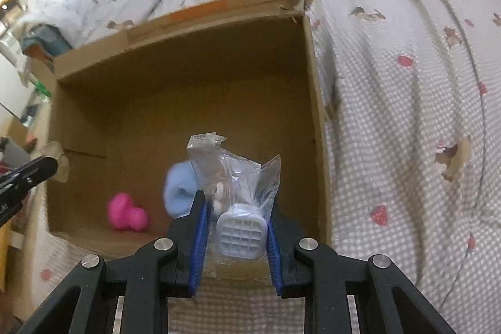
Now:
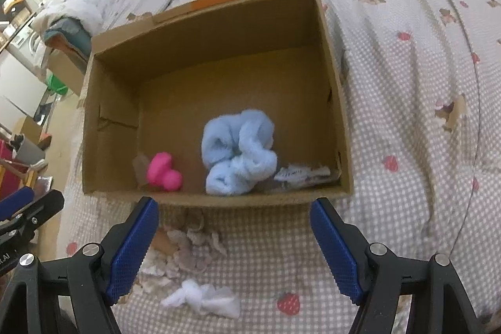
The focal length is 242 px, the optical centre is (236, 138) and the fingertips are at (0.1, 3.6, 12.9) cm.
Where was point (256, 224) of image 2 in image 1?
[224, 281]
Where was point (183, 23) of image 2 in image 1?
[158, 45]
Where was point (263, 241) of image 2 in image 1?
[232, 296]
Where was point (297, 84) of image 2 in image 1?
[280, 120]
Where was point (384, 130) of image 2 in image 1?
[375, 175]
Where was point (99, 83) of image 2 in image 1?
[62, 110]
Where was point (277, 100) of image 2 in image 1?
[257, 138]
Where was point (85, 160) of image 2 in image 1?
[48, 195]
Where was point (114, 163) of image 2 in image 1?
[77, 199]
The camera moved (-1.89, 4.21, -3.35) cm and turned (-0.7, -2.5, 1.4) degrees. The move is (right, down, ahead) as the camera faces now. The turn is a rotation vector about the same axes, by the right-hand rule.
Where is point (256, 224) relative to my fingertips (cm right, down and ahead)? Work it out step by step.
Same point in image 1: (224, 281)
Lens distortion: too large to triangulate
Estimated depth ≈ 23.4 cm
Right of the camera ≈ 2.0 cm
Down from the camera ≈ 8.8 cm
From the fingertips = (right, down, depth) − fingertips = (2.0, 8.8, 23.4) − (0.1, 3.6, 12.9) = (1.9, 5.2, 10.5) cm
Would the fingertips close on that exact spot? no
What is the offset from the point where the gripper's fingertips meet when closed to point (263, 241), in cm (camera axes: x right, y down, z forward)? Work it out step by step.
Same point in image 1: (232, 296)
Lens distortion: too large to triangulate
Estimated depth ≈ 22.5 cm
Right of the camera ≈ 2.7 cm
Down from the camera ≈ 10.3 cm
From the fingertips = (right, down, depth) − fingertips = (2.7, 10.3, 22.5) − (0.1, 3.6, 12.9) = (2.6, 6.7, 9.6) cm
Would the fingertips close on that exact spot? no
